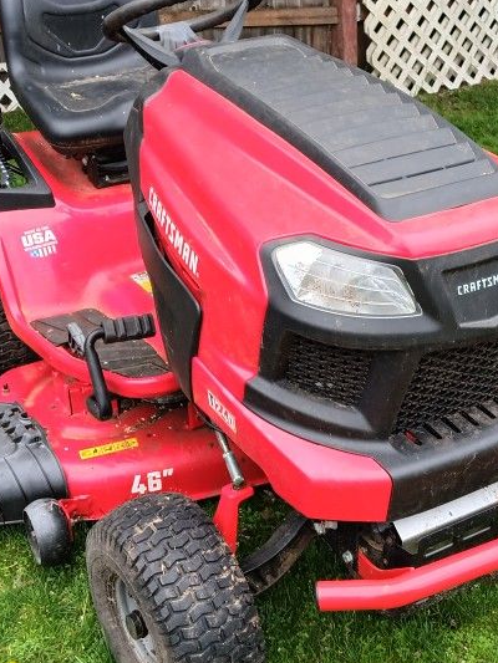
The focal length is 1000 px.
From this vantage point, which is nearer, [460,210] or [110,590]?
[460,210]

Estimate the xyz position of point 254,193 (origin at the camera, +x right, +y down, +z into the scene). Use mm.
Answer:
(12, -299, 2155)

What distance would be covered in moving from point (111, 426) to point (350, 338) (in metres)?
1.22

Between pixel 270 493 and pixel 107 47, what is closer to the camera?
pixel 270 493

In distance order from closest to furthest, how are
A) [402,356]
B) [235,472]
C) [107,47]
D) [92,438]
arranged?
[402,356], [235,472], [92,438], [107,47]

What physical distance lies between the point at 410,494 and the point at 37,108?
6.85 feet

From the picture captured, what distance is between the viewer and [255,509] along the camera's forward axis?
320cm

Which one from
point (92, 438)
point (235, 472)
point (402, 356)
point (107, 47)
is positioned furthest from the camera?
point (107, 47)

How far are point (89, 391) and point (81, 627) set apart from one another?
709 mm

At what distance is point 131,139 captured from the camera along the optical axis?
268 cm

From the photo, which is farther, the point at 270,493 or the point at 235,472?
the point at 270,493

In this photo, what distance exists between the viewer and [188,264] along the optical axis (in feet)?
7.59

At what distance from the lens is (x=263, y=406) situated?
2.11 metres

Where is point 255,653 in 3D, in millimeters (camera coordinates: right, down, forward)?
(14, 716, 2287)

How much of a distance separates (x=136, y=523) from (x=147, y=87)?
1130 millimetres

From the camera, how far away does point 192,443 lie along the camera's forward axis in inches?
115

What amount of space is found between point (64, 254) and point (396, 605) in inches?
69.1

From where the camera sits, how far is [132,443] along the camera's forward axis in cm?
292

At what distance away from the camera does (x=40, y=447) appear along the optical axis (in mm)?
2937

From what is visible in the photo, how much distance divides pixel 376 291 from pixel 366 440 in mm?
317

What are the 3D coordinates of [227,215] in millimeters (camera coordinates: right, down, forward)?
(-47, -251, 2160)

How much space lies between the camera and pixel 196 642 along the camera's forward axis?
2.22m

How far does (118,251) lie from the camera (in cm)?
345
